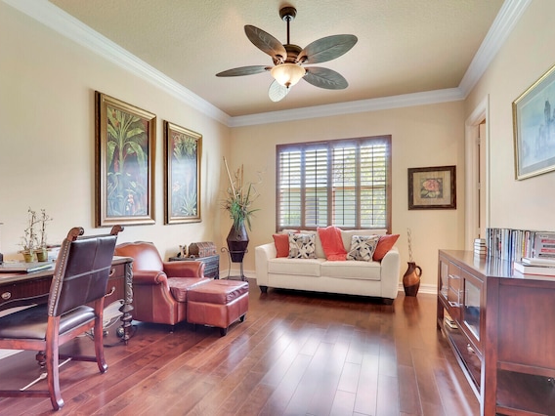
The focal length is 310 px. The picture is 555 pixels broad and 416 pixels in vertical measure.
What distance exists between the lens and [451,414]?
5.82ft

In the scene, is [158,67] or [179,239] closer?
[158,67]

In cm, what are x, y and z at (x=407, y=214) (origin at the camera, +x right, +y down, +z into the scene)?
(194, 9, 467)

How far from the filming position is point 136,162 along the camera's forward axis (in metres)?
3.54

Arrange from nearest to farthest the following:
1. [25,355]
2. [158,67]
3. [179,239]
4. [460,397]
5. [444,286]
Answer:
[460,397] → [25,355] → [444,286] → [158,67] → [179,239]

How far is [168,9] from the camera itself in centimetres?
259

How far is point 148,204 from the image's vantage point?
3.73 meters

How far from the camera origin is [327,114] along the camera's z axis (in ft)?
16.7

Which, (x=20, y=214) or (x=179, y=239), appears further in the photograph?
(x=179, y=239)

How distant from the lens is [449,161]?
448 centimetres

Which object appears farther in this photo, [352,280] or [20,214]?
[352,280]

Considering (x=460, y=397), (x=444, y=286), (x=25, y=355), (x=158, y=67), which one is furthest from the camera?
(x=158, y=67)

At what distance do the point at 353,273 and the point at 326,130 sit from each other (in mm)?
2409

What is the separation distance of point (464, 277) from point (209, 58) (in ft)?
10.6

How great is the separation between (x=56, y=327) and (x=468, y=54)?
446cm

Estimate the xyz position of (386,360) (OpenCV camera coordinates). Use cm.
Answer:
(84, 118, 241)

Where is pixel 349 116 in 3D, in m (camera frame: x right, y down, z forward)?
(1.15, -1.47, 4.99)

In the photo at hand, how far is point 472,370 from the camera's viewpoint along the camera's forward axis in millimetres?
2051

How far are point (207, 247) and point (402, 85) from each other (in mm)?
3519

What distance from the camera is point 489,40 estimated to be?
310 centimetres

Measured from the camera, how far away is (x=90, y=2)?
2.50 m

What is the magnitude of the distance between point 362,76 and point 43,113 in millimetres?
3489

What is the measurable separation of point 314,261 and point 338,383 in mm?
2242
